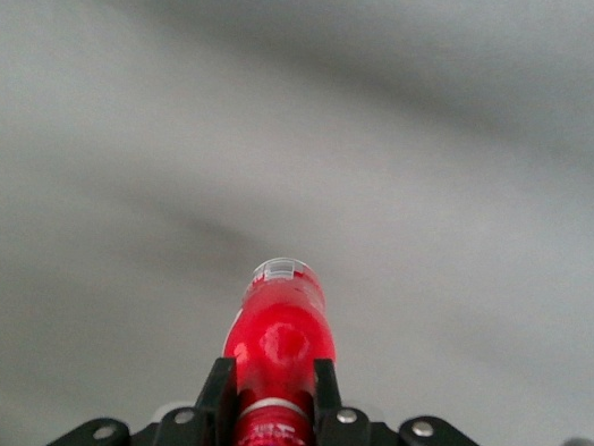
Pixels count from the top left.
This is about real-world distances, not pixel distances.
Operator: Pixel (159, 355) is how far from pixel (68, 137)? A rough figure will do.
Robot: Roughly 11 in in a straight line.
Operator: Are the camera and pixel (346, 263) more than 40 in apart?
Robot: no
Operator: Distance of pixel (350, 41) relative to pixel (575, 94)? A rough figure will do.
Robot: They're about 10 in apart.
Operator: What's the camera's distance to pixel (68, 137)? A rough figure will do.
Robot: Looks like 20 in.
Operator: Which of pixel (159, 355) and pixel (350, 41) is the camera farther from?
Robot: The more distant is pixel (159, 355).
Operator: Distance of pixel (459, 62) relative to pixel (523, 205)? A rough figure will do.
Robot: roughly 7 in
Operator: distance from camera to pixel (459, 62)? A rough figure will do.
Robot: 18 in.
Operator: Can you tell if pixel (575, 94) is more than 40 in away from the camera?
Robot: no
